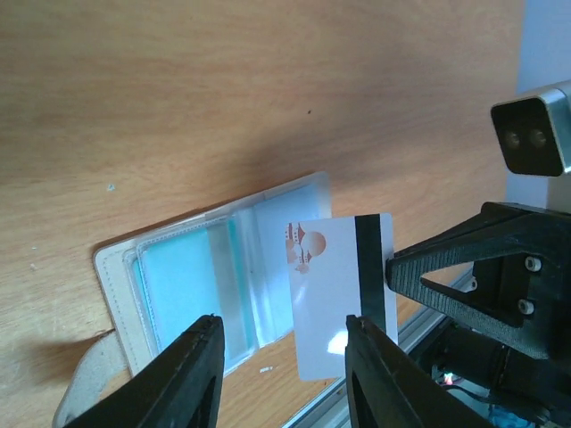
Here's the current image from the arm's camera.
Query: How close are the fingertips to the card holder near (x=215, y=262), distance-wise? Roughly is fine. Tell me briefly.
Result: 106mm from the fingertips.
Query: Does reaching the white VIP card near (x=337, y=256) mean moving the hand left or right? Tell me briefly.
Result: Right, judging by the image.
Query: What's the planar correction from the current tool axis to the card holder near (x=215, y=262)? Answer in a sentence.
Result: It's 39mm to the left and 38mm down in the gripper's frame.
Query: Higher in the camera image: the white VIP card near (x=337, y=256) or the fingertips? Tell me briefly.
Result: In the camera image, the white VIP card near (x=337, y=256) appears higher than the fingertips.
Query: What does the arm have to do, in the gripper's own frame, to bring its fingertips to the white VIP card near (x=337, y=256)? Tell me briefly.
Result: Move the gripper 26mm to the right, 24mm down and 76mm forward.
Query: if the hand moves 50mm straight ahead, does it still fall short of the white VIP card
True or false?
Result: true
